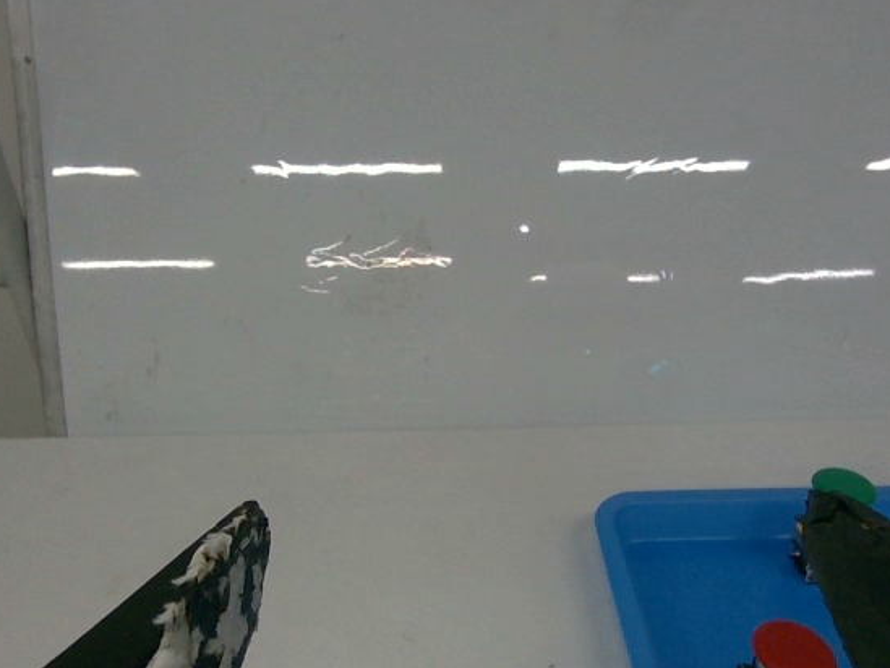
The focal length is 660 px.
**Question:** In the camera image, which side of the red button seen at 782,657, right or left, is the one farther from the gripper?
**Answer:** right

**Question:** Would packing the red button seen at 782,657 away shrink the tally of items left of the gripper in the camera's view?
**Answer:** no

